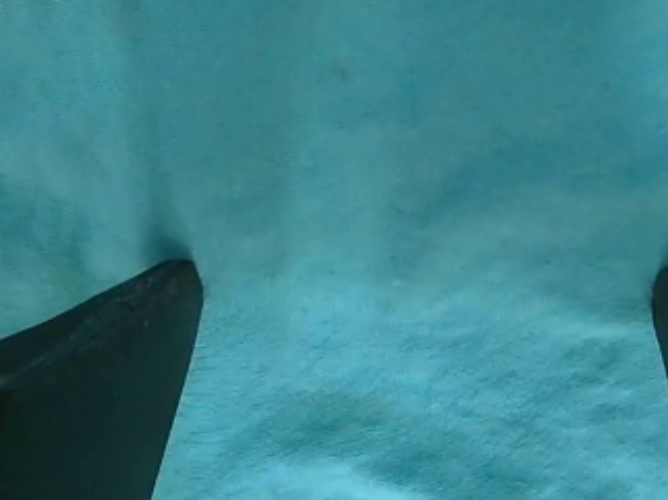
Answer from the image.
1. what depth is the spot at [503, 231] at
A) 68 mm B) 139 mm
B) 139 mm
2. what depth is the spot at [644, 482] at
A) 173 mm B) 95 mm C) 313 mm
A) 173 mm
3. what depth is the spot at [1, 102] at
A) 203 mm B) 139 mm
B) 139 mm
